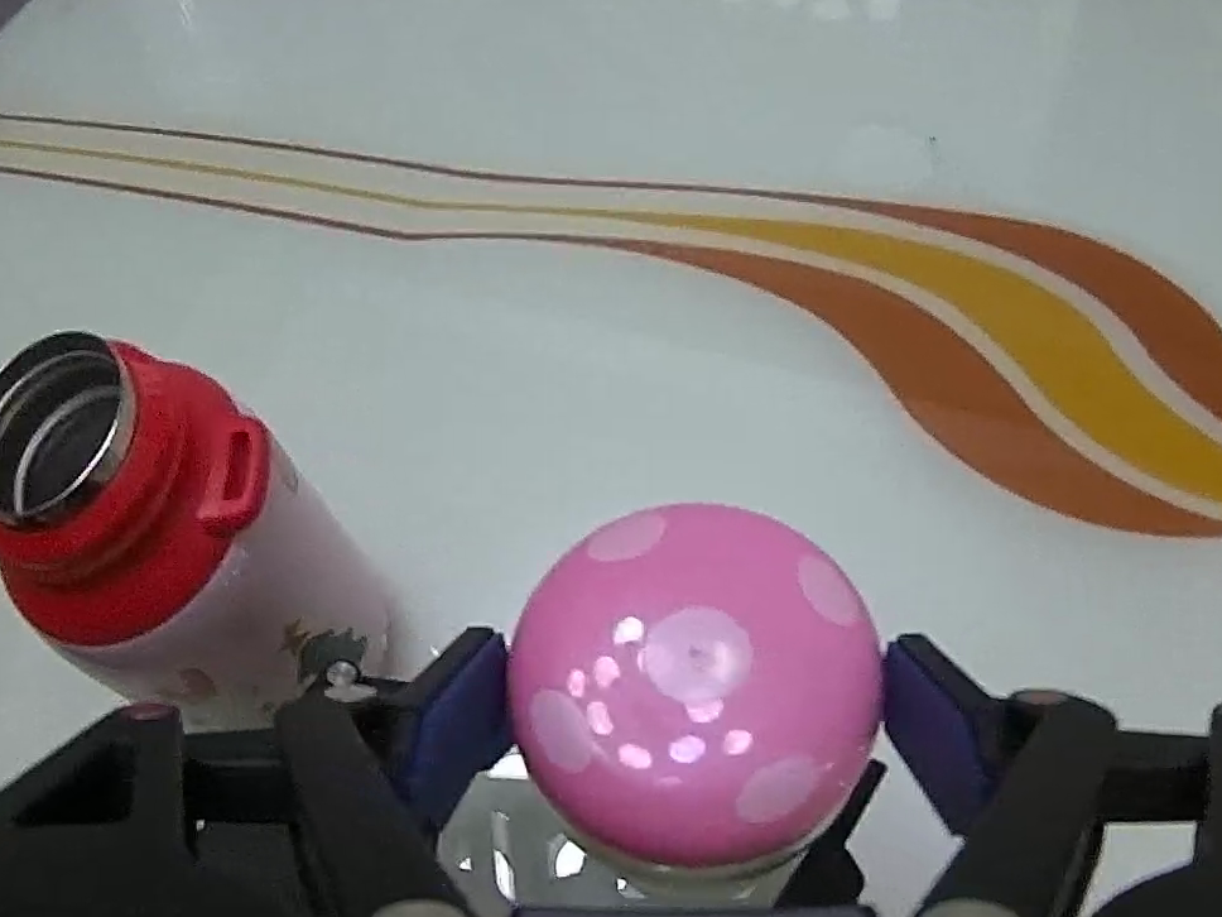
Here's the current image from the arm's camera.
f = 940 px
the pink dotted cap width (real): 5.6 cm
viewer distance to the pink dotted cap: 12.7 cm
